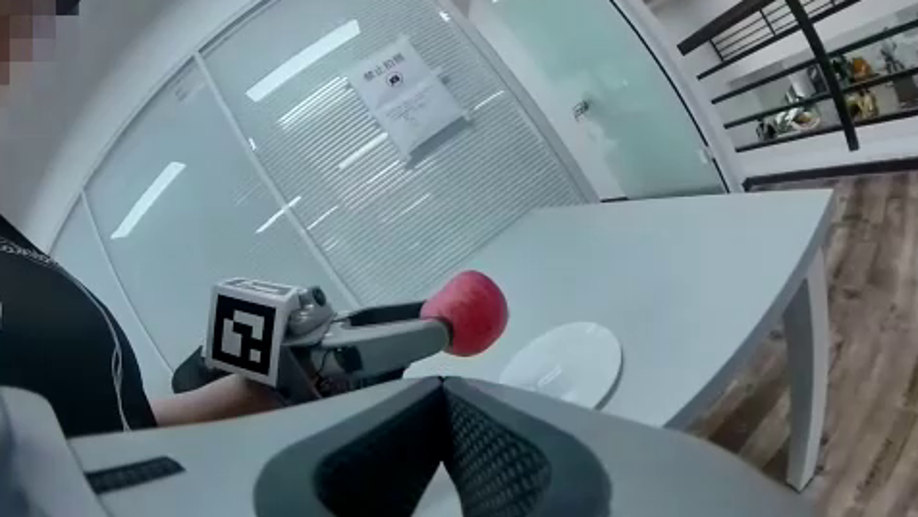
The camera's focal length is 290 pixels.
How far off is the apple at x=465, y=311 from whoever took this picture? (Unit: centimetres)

22.4

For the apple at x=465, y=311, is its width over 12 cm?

no

